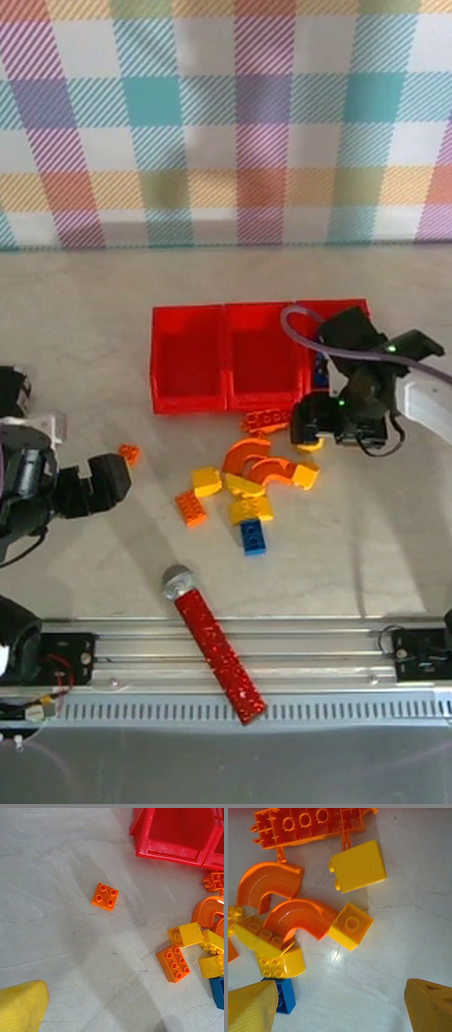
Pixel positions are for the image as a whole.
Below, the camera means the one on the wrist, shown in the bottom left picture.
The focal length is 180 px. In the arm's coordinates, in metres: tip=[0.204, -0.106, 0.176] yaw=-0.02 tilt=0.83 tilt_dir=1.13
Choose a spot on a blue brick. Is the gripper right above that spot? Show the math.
Blue brick: at (222, 991)
Spot straight below the gripper: (87, 980)
Offset right in the picture ≈ 0.203 m
Offset up in the picture ≈ -0.020 m
Picture right, in the arm's axes = (cos(yaw), sin(yaw)) = (cos(-0.02), sin(-0.02)) = (1.000, -0.020)
Picture up, in the arm's axes = (-sin(yaw), cos(yaw)) = (0.020, 1.000)
Move = offset right × picture right + offset up × picture up = 0.203 × (1.000, -0.020) + (-0.020) × (0.020, 1.000) = (0.203, -0.024) m
New position = tip + move = (0.204, -0.106) + (0.203, -0.024) = (0.407, -0.130) m
Distance to move = √(0.203² + (-0.024)²) = 0.204 m
Lined up (within 0.02 m)? 0.204 ≥ 0.02, so no
